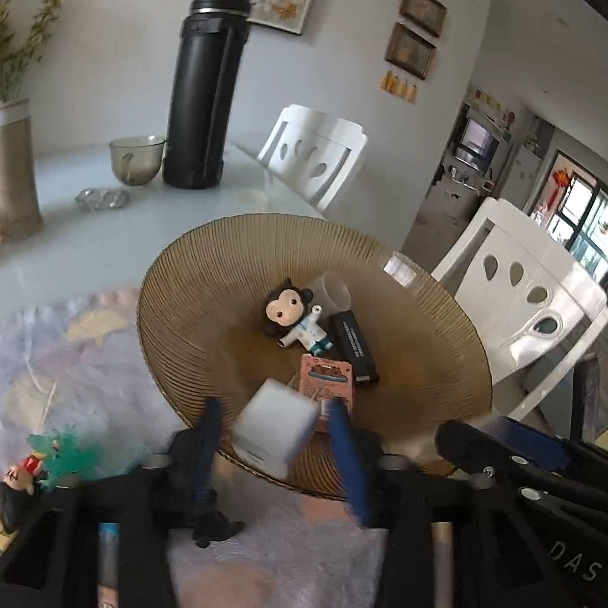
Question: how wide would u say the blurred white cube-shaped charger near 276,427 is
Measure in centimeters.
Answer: 2.4 cm.

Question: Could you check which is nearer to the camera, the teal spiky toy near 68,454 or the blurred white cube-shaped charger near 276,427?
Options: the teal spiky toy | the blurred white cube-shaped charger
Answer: the blurred white cube-shaped charger

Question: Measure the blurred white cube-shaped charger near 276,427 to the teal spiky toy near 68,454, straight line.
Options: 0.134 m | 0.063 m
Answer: 0.134 m

